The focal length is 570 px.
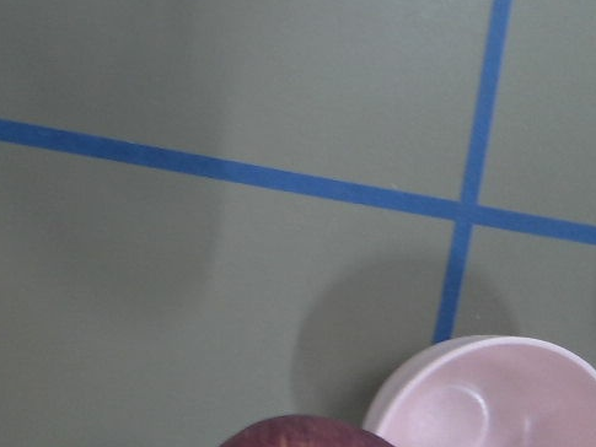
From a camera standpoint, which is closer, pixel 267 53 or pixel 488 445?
pixel 267 53

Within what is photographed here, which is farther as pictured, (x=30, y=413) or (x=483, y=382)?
(x=483, y=382)

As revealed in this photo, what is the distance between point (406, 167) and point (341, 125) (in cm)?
4.0

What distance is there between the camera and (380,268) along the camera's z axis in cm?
29.3

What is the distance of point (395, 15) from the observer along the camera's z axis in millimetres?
289

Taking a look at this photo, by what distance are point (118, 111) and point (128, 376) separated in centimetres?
12.8

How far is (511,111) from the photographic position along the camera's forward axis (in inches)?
11.94

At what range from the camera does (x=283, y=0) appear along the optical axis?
0.278 metres

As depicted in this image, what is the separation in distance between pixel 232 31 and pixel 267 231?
3.86 inches

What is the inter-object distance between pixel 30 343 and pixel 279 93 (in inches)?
6.69

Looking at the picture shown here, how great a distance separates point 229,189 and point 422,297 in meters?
0.114

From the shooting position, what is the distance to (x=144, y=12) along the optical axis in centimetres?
26.9

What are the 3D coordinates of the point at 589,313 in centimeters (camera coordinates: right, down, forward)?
(15.7, 4.9, 31.7)

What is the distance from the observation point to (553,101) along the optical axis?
30.8cm

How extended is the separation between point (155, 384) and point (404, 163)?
0.166 metres

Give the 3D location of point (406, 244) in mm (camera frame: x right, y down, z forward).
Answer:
(55, 11, 295)

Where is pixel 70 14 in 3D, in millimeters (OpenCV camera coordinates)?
(-106, -98, 263)

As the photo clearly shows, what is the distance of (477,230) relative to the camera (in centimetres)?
30.3

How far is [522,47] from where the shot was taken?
303mm

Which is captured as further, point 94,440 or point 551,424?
point 551,424

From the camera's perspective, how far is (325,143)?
0.285m
